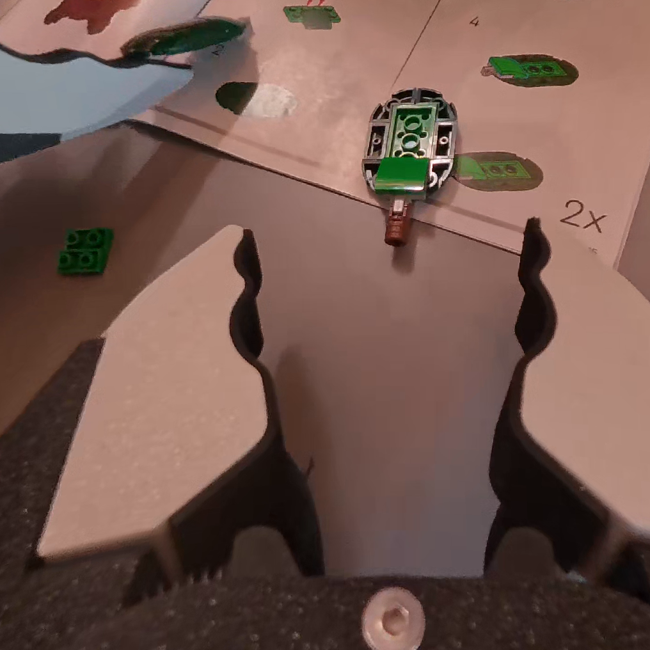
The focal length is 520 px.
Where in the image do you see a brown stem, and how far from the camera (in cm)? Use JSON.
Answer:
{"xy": [398, 226], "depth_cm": 15.8}

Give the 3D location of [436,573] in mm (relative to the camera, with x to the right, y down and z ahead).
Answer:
(30, 62, 138)

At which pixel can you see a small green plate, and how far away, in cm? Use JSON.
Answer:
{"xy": [85, 251], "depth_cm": 19.3}

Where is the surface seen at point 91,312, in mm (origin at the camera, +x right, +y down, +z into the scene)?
(-76, -7, 188)

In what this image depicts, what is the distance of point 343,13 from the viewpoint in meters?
0.20

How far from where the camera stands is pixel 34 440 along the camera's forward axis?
0.261ft

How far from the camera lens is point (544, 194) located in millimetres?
159

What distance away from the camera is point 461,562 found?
0.449 ft

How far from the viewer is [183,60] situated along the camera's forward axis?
0.21 meters

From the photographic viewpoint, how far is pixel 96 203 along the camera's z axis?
202 millimetres

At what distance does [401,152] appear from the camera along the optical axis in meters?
0.17

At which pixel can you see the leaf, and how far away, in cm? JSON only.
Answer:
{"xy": [189, 41], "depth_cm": 19.4}

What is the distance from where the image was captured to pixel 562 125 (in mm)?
165
